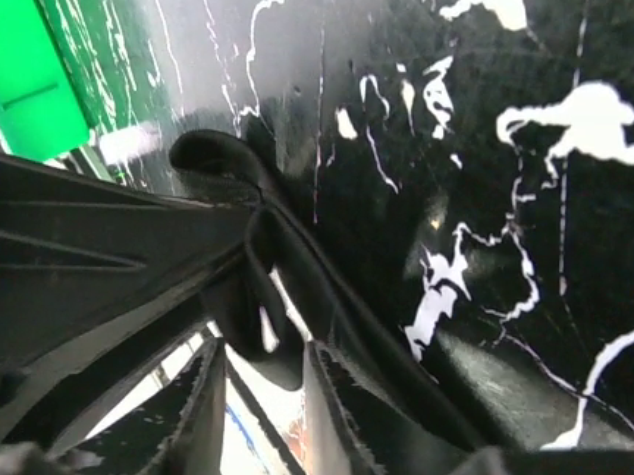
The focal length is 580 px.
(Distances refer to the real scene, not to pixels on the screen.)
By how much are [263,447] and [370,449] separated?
1.137ft

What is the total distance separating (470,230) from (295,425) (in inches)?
8.41

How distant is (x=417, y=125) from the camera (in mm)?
100

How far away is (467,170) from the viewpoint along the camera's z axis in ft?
0.311

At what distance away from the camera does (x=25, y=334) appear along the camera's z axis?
128 millimetres

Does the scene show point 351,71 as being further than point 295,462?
No

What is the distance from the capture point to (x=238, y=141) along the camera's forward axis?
16.9cm

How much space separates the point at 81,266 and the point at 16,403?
1.50 inches

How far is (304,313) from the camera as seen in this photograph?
0.559ft

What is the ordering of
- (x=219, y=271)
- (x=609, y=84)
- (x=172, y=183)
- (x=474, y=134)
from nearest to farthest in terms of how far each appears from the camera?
(x=609, y=84) < (x=474, y=134) < (x=219, y=271) < (x=172, y=183)

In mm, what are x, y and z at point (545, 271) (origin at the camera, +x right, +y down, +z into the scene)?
(34, 5, 90)

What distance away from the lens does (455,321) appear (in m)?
0.117

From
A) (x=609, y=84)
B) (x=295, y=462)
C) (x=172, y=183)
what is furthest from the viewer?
(x=295, y=462)

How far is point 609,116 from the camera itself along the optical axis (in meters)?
0.070

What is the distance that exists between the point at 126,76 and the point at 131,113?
2.8cm

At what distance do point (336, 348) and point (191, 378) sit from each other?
5.8cm

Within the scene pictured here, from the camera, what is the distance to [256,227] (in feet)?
0.531

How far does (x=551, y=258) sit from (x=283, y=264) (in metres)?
0.093

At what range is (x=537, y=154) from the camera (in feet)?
0.266

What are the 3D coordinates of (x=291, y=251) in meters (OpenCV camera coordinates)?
(-0.007, 0.004, 0.161)

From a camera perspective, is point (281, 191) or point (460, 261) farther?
point (281, 191)

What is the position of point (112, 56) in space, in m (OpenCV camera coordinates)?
(-0.098, -0.086, 0.271)

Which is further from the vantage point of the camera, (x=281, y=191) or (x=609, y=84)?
(x=281, y=191)
